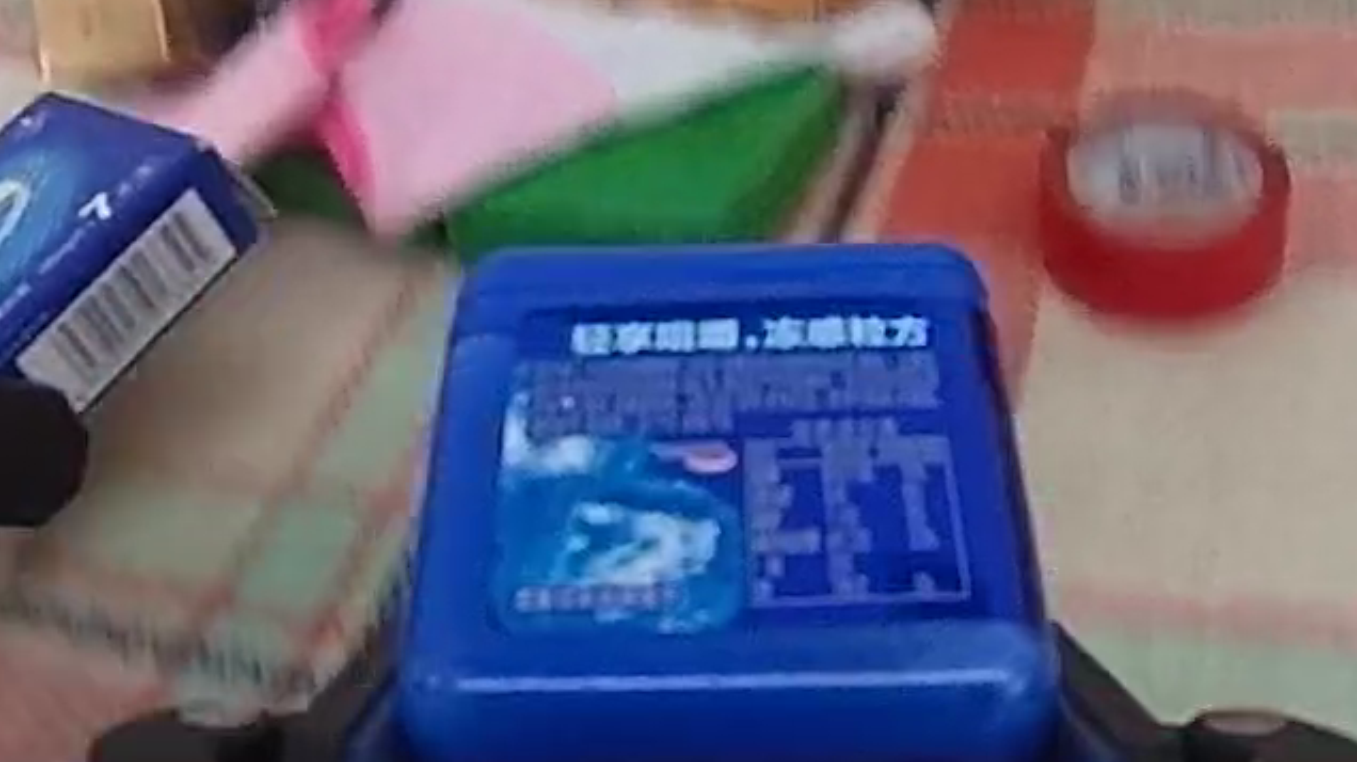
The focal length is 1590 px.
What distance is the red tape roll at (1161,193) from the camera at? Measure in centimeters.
27.7 cm.
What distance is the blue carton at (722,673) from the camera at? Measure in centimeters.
10.8 cm.
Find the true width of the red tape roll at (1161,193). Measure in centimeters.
4.4 cm.
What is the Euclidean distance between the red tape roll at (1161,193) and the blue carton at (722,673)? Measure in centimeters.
19.0 cm.
